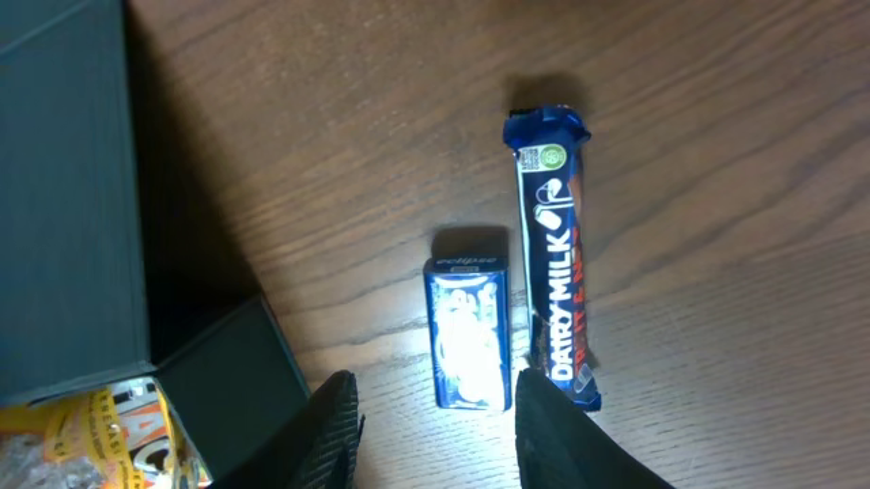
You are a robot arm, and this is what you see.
required jaw opening for the smaller blue pack at pixel (466, 280) (m)	0.037
